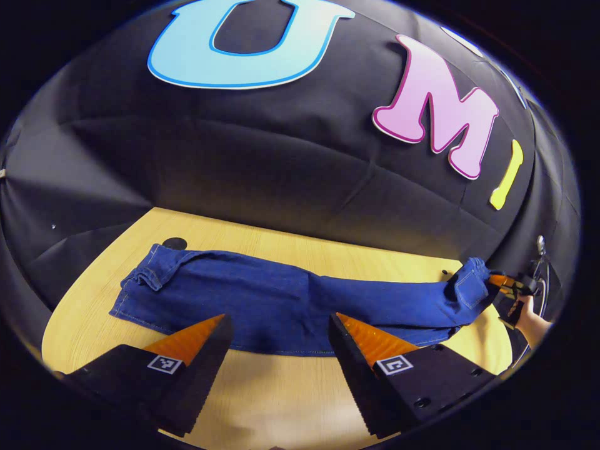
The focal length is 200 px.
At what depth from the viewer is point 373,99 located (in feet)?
0.804

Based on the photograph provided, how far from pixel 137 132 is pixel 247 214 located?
0.325 metres

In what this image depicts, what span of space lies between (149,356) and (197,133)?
35.4cm

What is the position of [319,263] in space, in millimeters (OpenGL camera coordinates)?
(46, -99, -447)

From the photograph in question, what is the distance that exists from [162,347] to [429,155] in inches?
19.03

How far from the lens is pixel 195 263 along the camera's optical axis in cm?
30.1

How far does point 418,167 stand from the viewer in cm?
34.5

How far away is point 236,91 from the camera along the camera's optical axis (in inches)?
8.91

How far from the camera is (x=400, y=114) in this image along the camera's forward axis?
0.258m

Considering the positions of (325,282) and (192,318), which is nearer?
(192,318)

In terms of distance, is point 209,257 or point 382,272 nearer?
point 209,257

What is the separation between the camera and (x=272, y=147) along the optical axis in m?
0.315

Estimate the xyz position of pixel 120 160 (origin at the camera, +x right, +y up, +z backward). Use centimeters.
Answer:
(-39.1, 16.8, -28.8)

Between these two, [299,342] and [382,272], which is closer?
[299,342]

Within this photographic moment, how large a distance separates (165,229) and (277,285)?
0.305 m

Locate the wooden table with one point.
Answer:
(281,394)

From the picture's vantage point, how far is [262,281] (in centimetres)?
32.6

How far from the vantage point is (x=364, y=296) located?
35.0 cm
